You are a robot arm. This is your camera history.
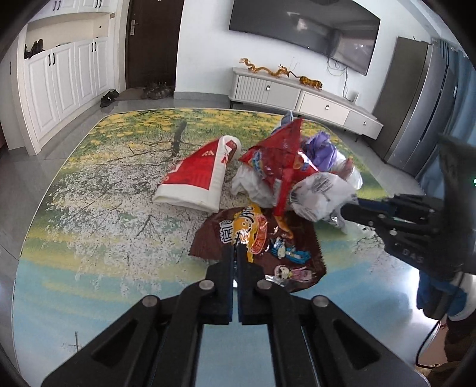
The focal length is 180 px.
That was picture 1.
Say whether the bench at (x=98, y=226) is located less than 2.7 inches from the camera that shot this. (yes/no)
No

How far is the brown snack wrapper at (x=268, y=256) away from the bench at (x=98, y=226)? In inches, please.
6.8 inches

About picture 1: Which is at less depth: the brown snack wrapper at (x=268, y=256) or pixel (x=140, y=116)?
The brown snack wrapper at (x=268, y=256)

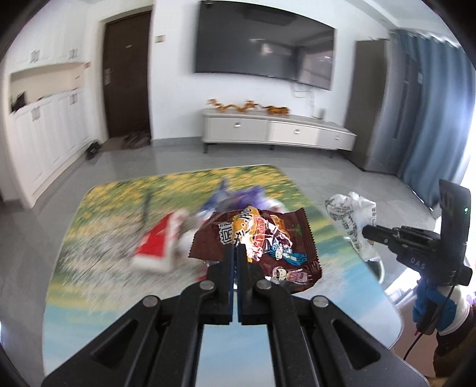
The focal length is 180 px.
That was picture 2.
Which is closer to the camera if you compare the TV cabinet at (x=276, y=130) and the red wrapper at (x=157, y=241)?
The red wrapper

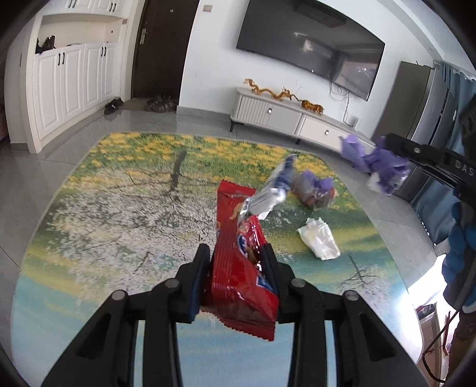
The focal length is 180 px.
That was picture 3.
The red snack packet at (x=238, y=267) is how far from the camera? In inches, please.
3.1 inches

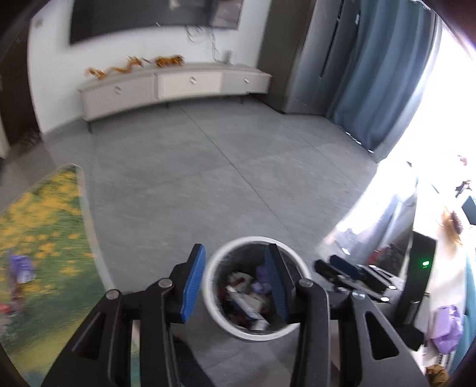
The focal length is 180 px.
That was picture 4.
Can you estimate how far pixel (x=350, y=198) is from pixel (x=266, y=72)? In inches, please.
62.7 inches

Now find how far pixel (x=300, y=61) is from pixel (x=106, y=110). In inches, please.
68.9 inches

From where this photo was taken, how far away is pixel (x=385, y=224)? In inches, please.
38.3 inches

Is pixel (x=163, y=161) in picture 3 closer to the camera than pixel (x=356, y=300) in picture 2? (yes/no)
No

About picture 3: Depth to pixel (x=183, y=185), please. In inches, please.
10.8 inches

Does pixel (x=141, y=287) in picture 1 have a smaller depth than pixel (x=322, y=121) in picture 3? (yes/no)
Yes

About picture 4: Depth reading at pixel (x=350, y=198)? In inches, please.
41.4 inches

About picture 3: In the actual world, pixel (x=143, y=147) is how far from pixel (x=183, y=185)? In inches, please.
6.1 inches

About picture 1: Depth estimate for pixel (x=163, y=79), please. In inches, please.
77.8 inches

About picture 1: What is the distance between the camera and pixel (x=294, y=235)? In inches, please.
6.4 inches

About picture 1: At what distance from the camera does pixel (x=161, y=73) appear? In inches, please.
74.9 inches

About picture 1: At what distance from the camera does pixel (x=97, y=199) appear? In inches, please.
6.8 inches

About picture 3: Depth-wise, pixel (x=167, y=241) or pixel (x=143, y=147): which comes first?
Pixel (x=167, y=241)

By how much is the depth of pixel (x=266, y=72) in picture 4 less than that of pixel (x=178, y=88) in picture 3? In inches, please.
16.5 inches

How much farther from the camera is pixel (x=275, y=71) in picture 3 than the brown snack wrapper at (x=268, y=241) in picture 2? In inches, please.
51.2 inches

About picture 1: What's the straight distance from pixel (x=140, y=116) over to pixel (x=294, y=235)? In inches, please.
15.0 inches

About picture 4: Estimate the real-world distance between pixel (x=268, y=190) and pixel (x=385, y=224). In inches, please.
36.4 inches

